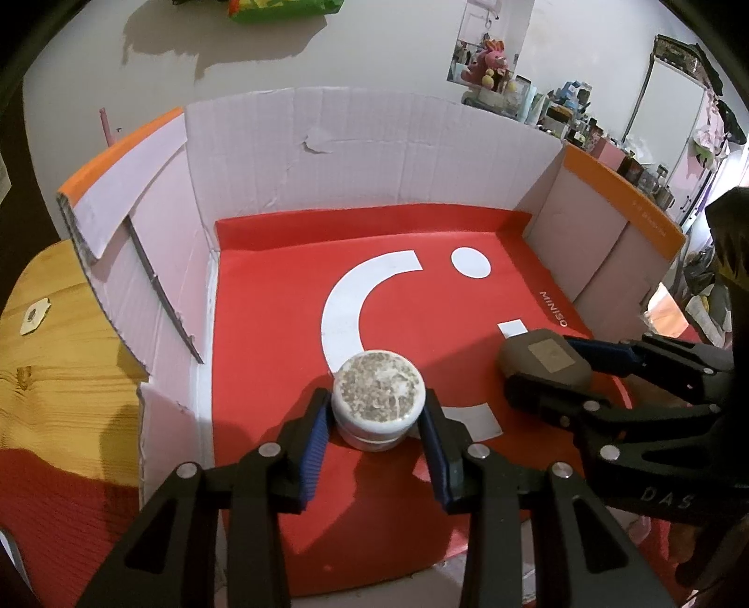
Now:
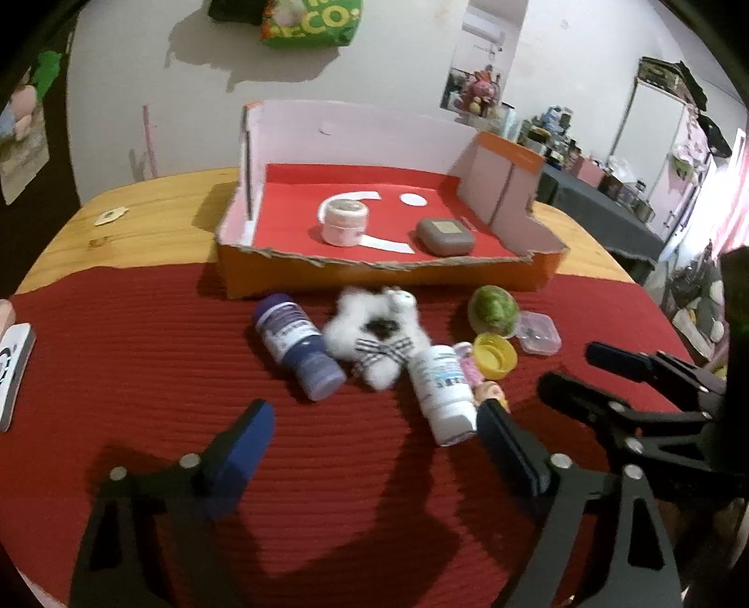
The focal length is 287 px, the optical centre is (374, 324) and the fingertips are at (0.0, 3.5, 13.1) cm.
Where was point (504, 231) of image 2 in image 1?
[599, 320]
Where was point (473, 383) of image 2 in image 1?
out of view
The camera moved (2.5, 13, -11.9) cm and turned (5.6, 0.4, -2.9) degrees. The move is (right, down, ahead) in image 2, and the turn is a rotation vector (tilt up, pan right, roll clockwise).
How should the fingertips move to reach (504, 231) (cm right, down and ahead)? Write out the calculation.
Match in image 1: (599, 320)
Lens distortion: too large to triangulate
Depth by eye ~ 29.4 cm
Right of the camera ~ 14.9 cm
Down from the camera ~ -10.7 cm
Offset = (right, down, depth) - fingertips = (14.9, -10.7, 29.4) - (0.0, 3.5, 13.1) = (14.9, -14.2, 16.3) cm
Between the fingers? no
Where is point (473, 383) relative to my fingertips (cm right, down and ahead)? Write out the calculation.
Match in image 1: out of view, so can't triangulate
Depth by eye ~ 15.3 cm
Right of the camera ~ 5.5 cm
Down from the camera ~ 3.3 cm
Offset = (right, down, depth) - fingertips = (5.5, 3.3, 15.3) - (0.0, 3.5, 13.1) = (5.5, -0.2, 2.2) cm
Between the fingers? no
